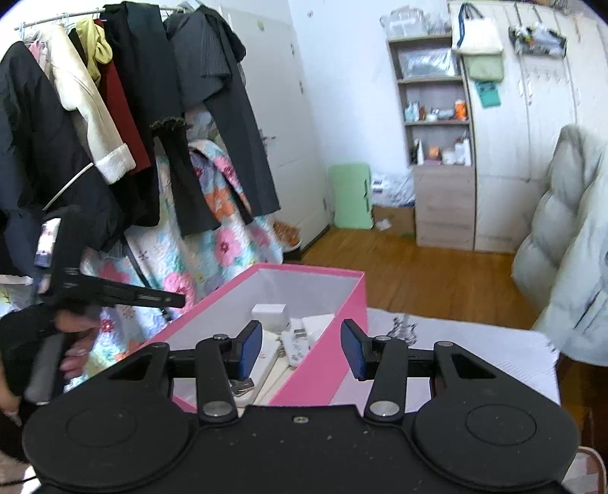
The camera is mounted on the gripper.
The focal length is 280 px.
viewer distance to point (304, 392) ... 0.27m
measured distance the pink box located at (327, 365) to the white cube charger located at (270, 315) ... 0.18m
depth order point (315, 355) vs point (295, 81) - farther ... point (295, 81)
measured depth of the white cube charger located at (270, 315) ... 0.46m
proximity winner point (489, 196) vs the pink box located at (327, 365) ... the pink box located at (327, 365)
point (317, 198) depth from viewpoint ... 2.46m
point (339, 240) depth value ... 2.40m
distance point (489, 196) to point (295, 81) ... 1.74m
